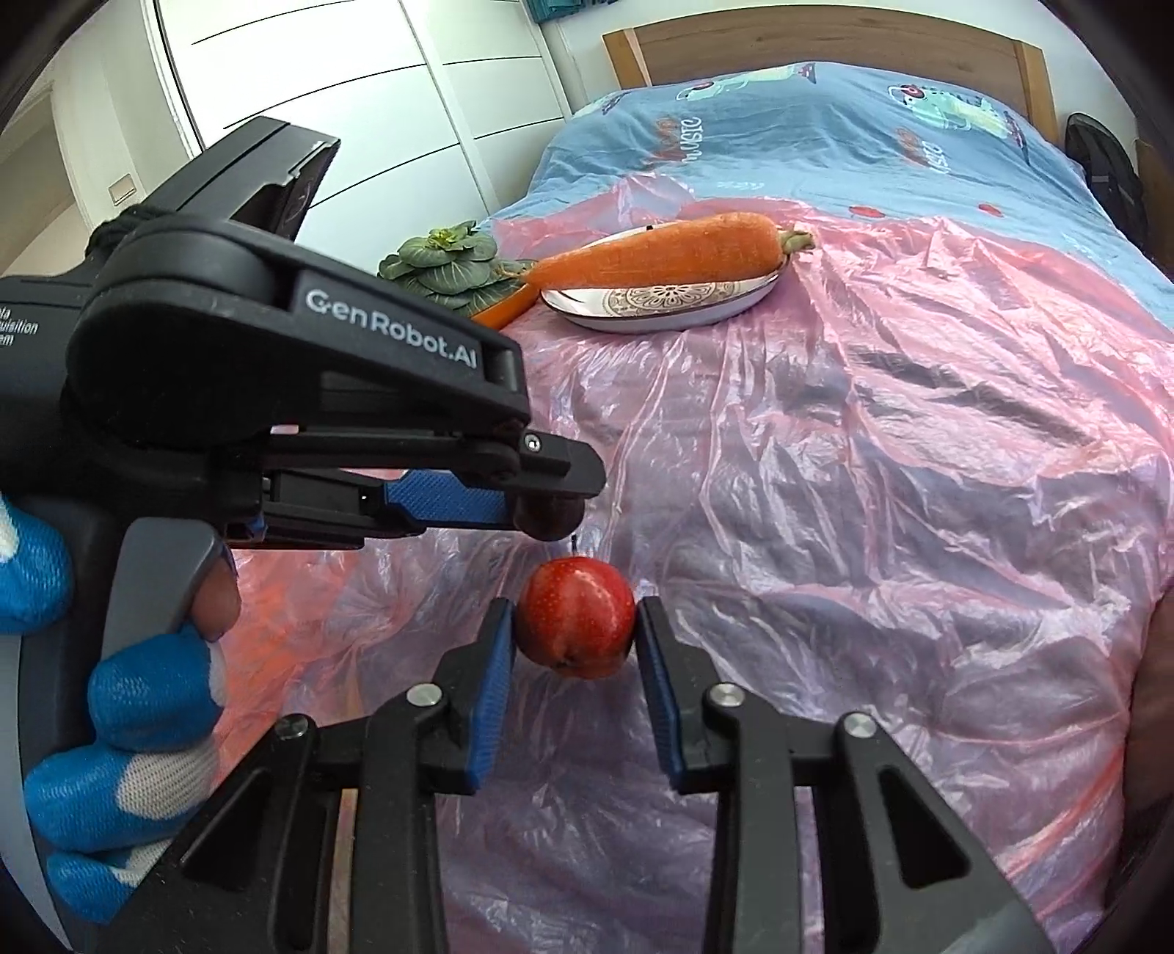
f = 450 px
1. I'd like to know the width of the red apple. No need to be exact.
Approx. 30 mm
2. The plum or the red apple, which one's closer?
The red apple
